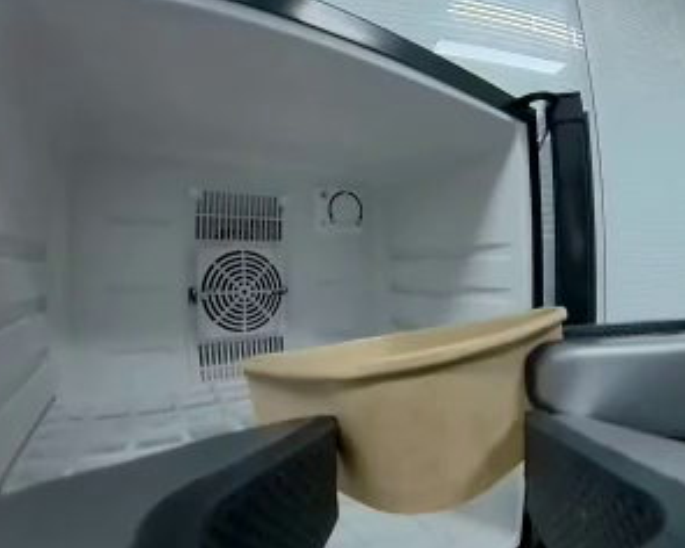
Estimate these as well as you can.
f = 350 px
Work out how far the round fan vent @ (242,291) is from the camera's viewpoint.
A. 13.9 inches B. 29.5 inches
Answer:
A
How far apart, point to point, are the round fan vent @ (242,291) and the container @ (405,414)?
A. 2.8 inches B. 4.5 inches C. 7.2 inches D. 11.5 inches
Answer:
D
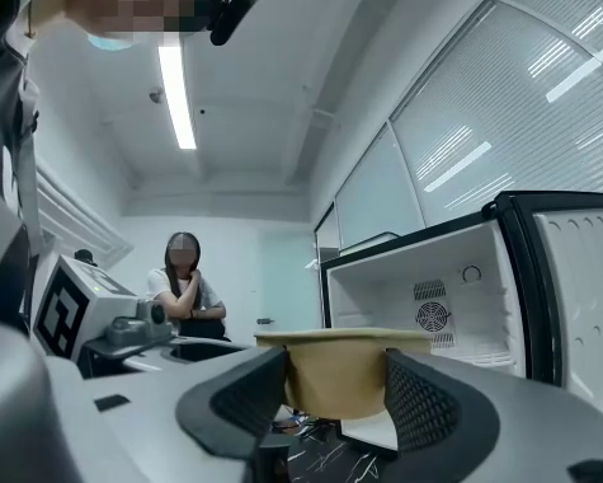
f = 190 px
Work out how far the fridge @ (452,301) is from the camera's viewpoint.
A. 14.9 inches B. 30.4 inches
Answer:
A
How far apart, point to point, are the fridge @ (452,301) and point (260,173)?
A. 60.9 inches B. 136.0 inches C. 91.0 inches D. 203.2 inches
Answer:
B
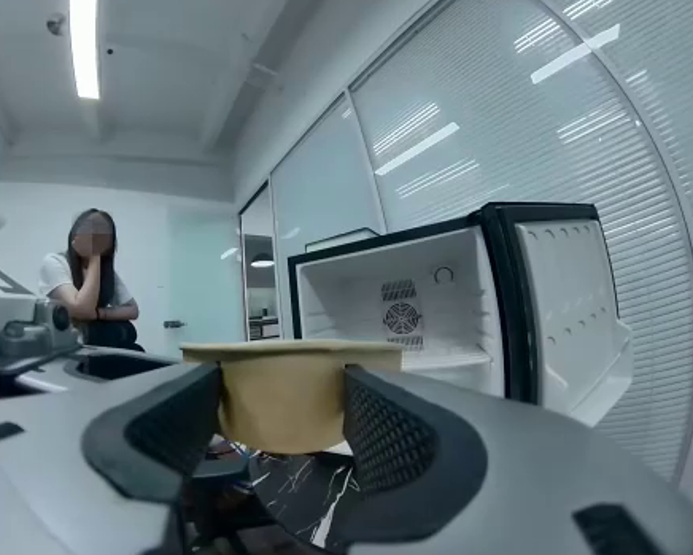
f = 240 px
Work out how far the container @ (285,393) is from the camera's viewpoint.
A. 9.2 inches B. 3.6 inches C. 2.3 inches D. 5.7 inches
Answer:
B
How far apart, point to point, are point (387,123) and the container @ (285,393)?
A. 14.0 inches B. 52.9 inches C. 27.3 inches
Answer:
B
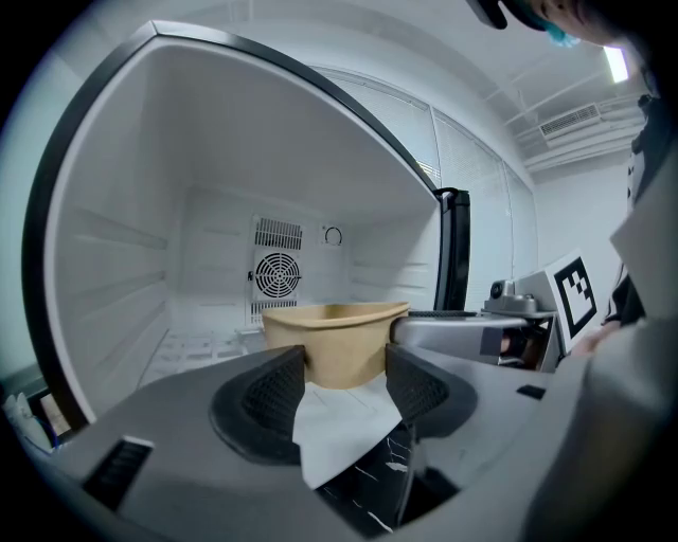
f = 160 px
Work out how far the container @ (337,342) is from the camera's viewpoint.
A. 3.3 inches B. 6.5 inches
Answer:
A
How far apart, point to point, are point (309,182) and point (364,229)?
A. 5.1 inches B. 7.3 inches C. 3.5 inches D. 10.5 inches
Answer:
B
